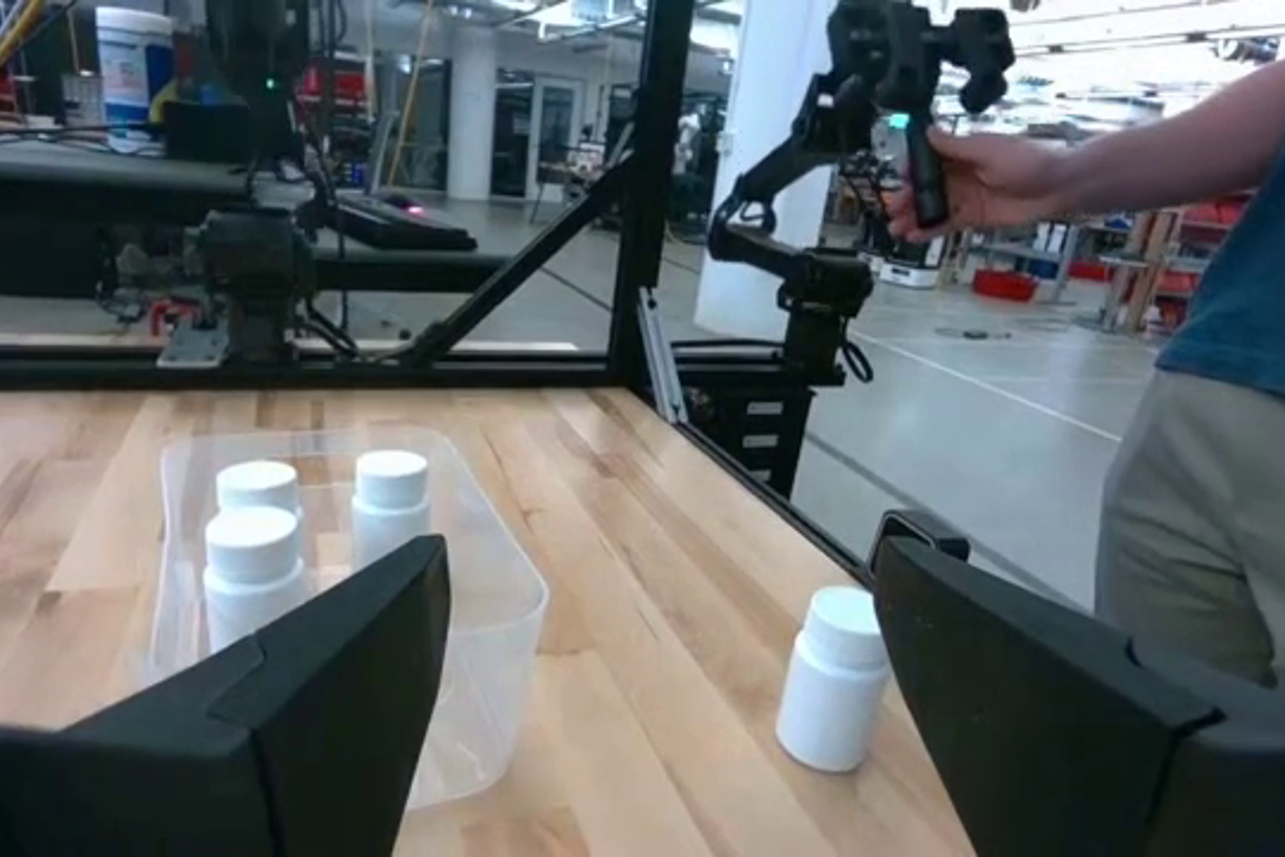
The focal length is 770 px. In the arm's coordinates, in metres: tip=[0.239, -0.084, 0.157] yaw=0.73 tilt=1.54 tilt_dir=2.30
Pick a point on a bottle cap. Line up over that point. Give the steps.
Bottle cap: at (260, 558)
Going straight down, the gripper lands: below the picture
Error right in the picture ≈ -0.108 m
Error up in the picture ≈ 0.115 m
Picture right, in the arm's axes = (cos(yaw), sin(yaw)) = (cos(0.73), sin(0.73)) = (0.745, 0.667)
Picture up, in the arm's axes = (-sin(yaw), cos(yaw)) = (-0.667, 0.745)
Move = error right × picture right + error up × picture up = -0.108 × (0.745, 0.667) + 0.115 × (-0.667, 0.745) = (-0.157, 0.014) m
Goal = tip + move = (0.239, -0.084) + (-0.157, 0.014) = (0.082, -0.070) m
Length of the move = √((-0.157)² + 0.014²) = 0.158 m
Already lined up (within 0.02 m)? 0.158 ≥ 0.02, so no
